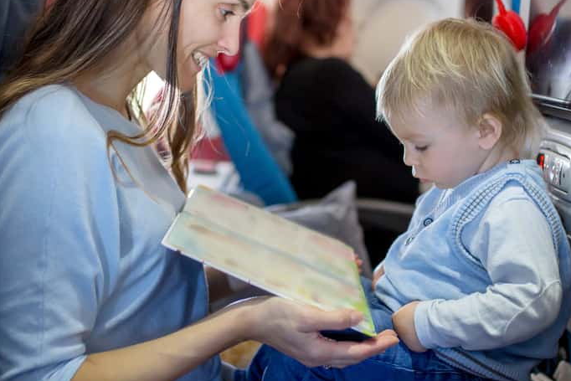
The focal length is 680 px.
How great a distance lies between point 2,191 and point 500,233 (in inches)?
28.0

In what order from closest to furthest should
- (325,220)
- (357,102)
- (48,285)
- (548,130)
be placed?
(48,285), (548,130), (325,220), (357,102)

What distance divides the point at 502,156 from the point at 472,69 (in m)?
0.17

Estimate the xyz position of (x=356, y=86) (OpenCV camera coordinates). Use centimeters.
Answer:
(28, -41, 262)

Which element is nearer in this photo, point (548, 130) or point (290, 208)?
point (548, 130)

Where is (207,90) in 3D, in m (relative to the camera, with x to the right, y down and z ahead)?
(-0.20, -0.26, 1.75)

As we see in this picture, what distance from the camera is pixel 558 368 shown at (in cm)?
140

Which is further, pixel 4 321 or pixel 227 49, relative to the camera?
pixel 227 49

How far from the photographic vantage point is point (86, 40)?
1.00 meters

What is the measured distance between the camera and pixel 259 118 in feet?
11.0

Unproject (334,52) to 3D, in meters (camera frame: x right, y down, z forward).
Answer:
(0.22, -0.61, 2.97)

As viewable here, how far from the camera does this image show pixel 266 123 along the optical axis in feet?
10.8

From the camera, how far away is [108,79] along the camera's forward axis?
106cm

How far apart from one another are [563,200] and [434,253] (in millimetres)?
240

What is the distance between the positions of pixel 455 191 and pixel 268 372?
17.7 inches

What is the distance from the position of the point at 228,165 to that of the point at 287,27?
3.60ft

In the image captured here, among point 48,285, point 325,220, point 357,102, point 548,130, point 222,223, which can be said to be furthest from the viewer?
point 357,102

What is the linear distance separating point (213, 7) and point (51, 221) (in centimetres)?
40

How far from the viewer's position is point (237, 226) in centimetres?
107

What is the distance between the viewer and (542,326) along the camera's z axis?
101 centimetres

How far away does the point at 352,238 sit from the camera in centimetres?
212

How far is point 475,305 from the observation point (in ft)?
3.31

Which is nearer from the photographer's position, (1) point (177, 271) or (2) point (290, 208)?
(1) point (177, 271)
